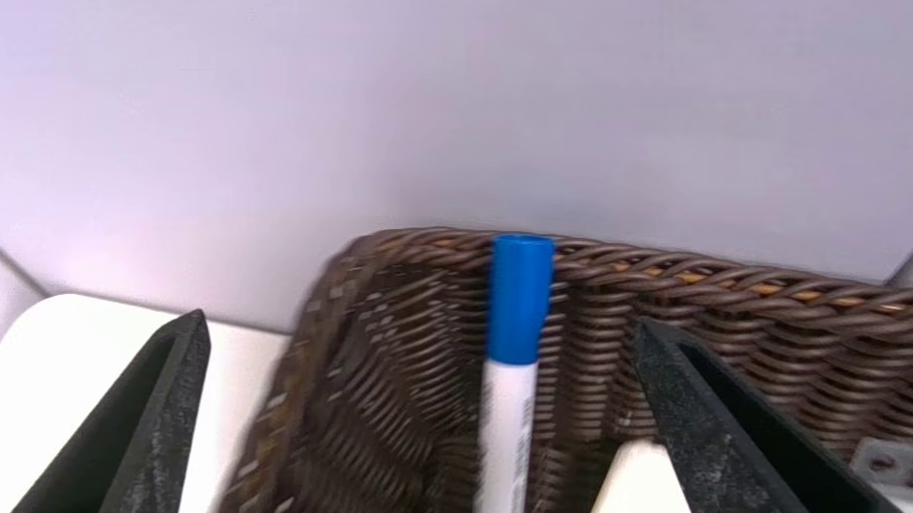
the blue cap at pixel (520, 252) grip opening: 0.017 meters.
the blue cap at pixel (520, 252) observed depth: 0.185 meters.
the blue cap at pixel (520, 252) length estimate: 0.039 meters.
